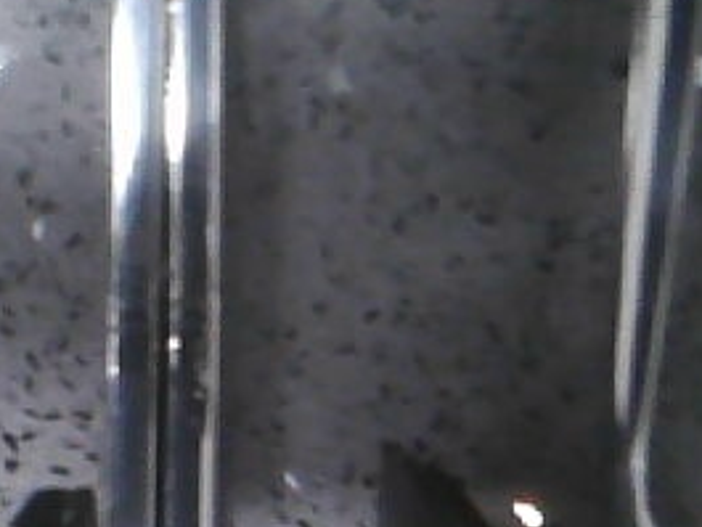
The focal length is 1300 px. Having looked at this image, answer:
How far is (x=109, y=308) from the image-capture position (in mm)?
143

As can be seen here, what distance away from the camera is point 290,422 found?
0.494 ft

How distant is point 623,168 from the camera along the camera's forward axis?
146 mm

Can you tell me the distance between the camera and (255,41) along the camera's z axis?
13.6 centimetres

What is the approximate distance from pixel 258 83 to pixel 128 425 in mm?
42

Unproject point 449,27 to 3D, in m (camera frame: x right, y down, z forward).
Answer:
(0.010, -0.025, 0.138)

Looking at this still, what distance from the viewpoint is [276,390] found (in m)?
0.149

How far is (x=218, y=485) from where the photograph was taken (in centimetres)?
15.2

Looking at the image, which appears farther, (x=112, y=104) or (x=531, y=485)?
(x=531, y=485)

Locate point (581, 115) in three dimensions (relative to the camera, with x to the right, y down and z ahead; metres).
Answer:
(0.025, -0.016, 0.143)

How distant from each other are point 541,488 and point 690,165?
0.041 meters

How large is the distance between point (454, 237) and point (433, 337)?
12 millimetres

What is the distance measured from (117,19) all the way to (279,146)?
2.2 cm

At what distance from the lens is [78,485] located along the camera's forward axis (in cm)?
14.9

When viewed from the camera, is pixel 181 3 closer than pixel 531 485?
Yes

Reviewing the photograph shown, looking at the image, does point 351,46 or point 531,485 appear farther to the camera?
point 531,485

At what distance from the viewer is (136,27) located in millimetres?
133

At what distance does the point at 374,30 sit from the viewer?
137 millimetres

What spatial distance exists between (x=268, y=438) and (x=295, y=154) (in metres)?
0.034

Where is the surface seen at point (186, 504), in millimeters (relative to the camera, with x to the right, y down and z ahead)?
(-19, 28, 152)
